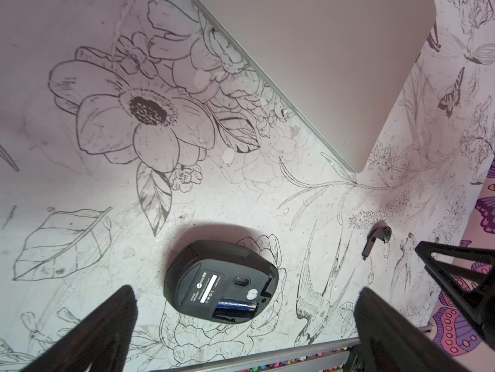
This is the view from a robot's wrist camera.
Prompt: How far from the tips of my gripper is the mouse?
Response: Around 83 mm to the mouse.

